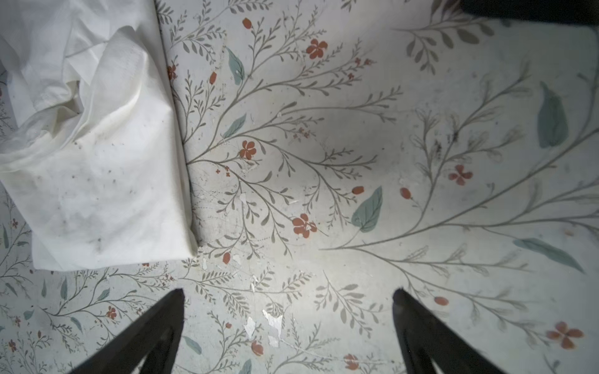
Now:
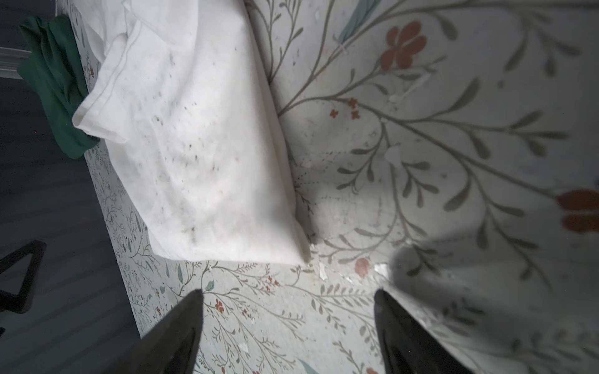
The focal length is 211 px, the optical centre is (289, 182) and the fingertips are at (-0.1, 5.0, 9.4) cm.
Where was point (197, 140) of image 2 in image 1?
[118, 168]
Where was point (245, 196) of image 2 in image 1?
[154, 213]
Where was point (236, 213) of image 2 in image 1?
[144, 225]
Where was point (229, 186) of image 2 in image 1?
[141, 206]
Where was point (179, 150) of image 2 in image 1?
[97, 173]
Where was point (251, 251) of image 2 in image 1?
[155, 253]
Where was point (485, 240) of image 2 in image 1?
[274, 238]
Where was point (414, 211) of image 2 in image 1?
[250, 225]
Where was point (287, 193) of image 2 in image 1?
[186, 212]
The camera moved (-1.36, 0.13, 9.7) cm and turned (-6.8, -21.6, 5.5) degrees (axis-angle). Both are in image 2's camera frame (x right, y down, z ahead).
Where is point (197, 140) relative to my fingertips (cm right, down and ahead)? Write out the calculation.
Same point in image 1: (118, 168)
Lens distortion: small
Corrected for the turn = (118, 168) rotated by (6.8, 21.6, -5.5) degrees = (220, 158)
Shift in x = 220 - 197 = 23 px
Pixels from centre = 220 - 289 = -69 px
Depth = (focal length × move right - pixels from centre × move ahead) / shift = (211 × (-1.36) - (-69) × 9.7) / 23 = (-286.96 - (-669.3)) / 23 = 382.34 / 23 = 16.6 cm
Right of the camera ≈ -7.3 cm
Down from the camera ≈ -3.1 cm
Offset = (right, down, depth) - fingertips = (-7.3, -3.1, 16.6) - (-0.1, 5.0, 9.4) = (-7.2, -8.1, 7.2) cm
Between the fingers? no
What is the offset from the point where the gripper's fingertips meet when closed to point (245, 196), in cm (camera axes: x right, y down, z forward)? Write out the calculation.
Same point in image 1: (154, 213)
Lens distortion: small
Corrected for the turn = (154, 213) rotated by (6.8, 21.6, -5.5) degrees = (251, 192)
Shift in x = 251 - 245 = 6 px, too small to triangulate
Estimated depth ≈ 13.0 cm
Right of the camera = (x - centre x) × depth / focal length = (245 - 289) × 13.0 / 211 = -2.7 cm
Down from the camera = (y - centre y) × depth / focal length = (196 - 182) × 13.0 / 211 = 0.9 cm
Offset = (right, down, depth) - fingertips = (-2.7, 0.9, 13.0) - (-0.1, 5.0, 9.4) = (-2.6, -4.1, 3.6) cm
Between the fingers? no
